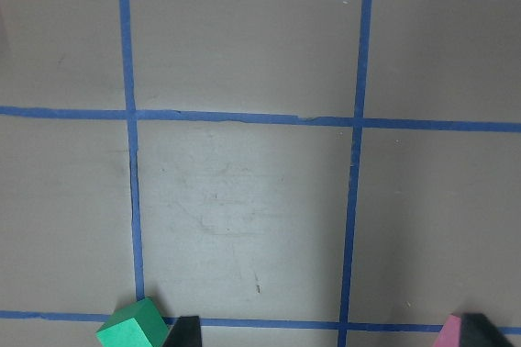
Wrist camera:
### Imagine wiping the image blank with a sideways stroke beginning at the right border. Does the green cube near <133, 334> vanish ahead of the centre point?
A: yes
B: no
B

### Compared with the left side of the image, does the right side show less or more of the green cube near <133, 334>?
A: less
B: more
A

